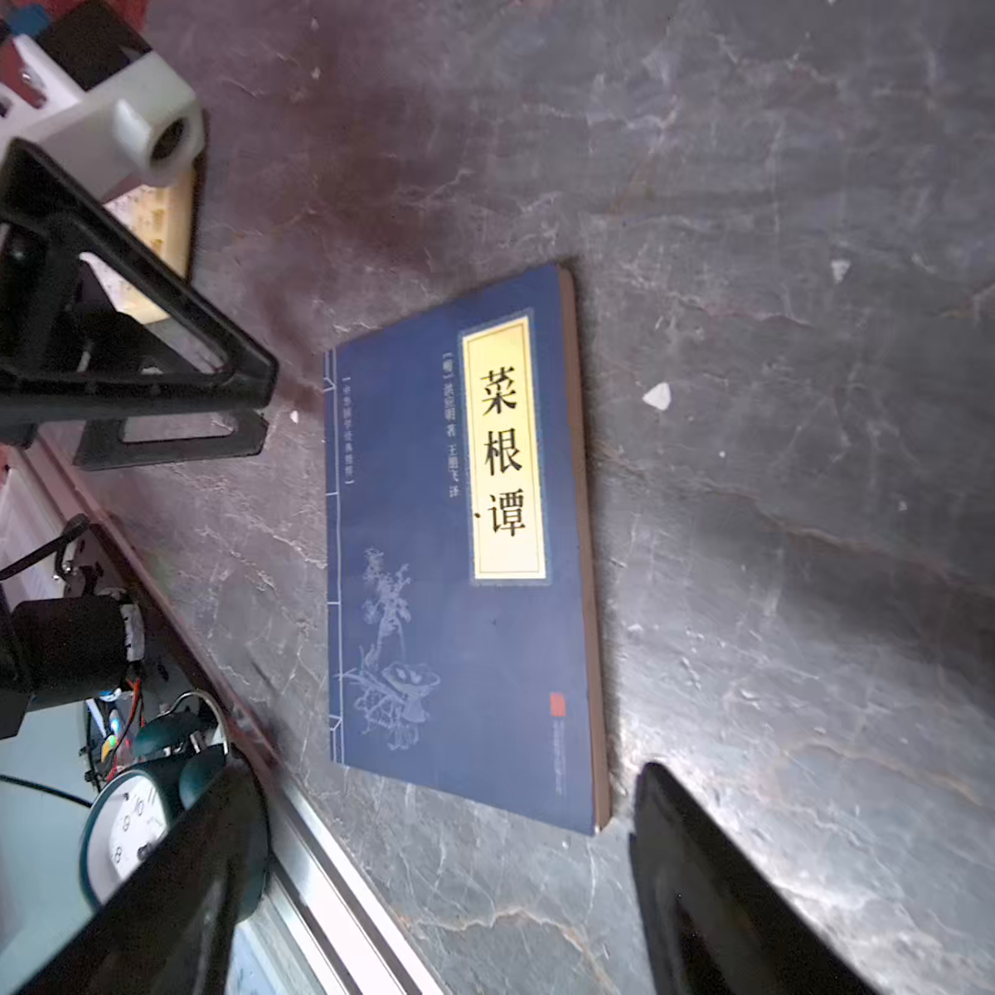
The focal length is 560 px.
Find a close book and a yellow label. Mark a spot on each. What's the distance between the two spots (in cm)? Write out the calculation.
Close book: pixel (462, 606), depth ~ 22.5 cm
Yellow label: pixel (501, 399), depth ~ 21.9 cm
Gap across the image ~ 7.8 cm
Depth gap = 22.5 - 21.9 = 0.6 cm
Total distance = sqrt(gap across the image**2 + depth gap**2) = sqrt(7.8**2 + 0.6**2) = 7.8 cm
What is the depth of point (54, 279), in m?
0.144
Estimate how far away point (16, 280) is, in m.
0.140
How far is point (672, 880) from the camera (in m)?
0.080
